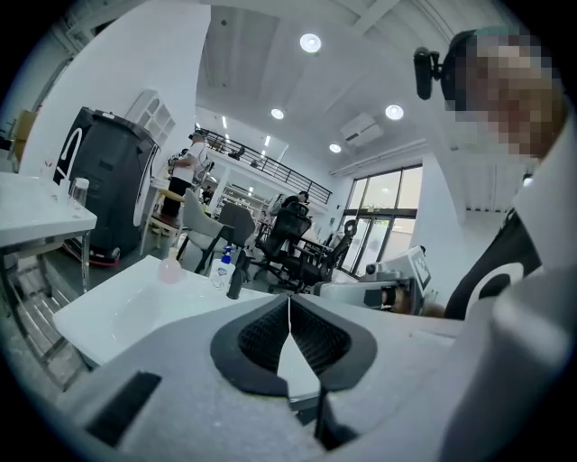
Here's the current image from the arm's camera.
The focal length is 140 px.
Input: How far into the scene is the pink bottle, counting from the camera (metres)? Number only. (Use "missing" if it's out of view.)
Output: 0.34
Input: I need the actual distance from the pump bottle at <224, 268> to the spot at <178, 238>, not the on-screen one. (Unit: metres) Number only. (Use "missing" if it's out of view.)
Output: 1.01
